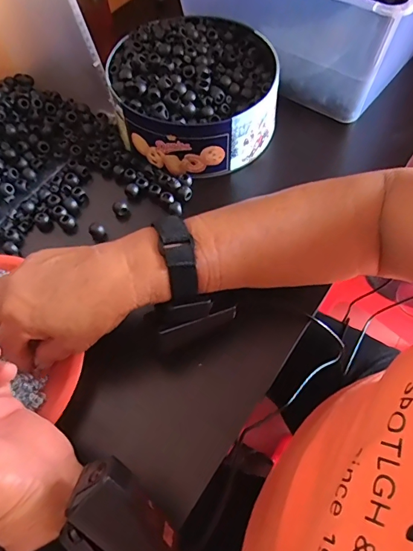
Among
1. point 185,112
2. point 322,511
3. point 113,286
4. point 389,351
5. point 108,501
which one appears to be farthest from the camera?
point 389,351

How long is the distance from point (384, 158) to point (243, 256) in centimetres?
32.1

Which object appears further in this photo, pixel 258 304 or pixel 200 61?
pixel 200 61

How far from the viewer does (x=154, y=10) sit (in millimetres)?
650

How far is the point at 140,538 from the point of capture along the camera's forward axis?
0.216 meters

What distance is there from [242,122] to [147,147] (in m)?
0.104

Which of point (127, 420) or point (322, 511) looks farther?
point (127, 420)

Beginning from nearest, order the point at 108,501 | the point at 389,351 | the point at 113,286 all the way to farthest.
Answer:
the point at 108,501, the point at 113,286, the point at 389,351

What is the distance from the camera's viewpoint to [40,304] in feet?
0.939

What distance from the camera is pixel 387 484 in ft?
0.711

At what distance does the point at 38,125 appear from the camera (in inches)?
18.49

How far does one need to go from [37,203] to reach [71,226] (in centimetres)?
4.9

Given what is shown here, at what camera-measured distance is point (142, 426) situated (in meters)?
0.384

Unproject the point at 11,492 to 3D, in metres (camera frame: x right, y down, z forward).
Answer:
(-0.105, 0.117, 0.224)

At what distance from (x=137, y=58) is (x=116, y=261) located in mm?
265

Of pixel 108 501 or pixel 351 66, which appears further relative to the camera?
pixel 351 66

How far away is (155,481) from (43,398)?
127 mm

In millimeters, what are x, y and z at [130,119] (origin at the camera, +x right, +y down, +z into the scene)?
(-78, -159, 424)

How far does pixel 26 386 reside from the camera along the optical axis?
1.123ft

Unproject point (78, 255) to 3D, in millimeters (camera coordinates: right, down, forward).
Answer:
(-95, -15, 309)

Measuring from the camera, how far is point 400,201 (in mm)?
292

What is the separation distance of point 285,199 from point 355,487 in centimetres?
19.8

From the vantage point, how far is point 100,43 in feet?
1.864
